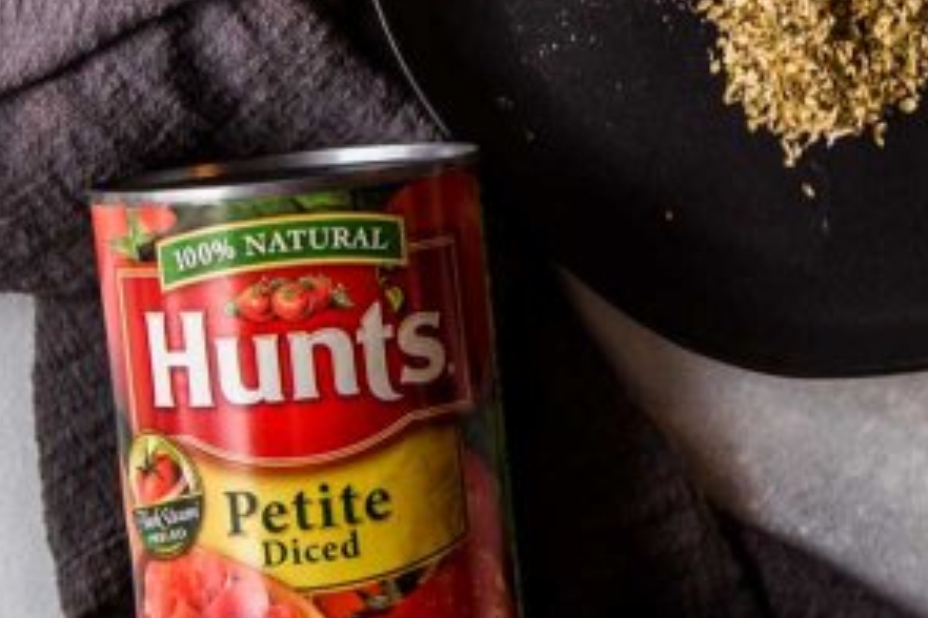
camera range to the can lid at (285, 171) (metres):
0.609
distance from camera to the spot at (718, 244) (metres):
0.670
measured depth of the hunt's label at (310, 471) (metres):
0.590
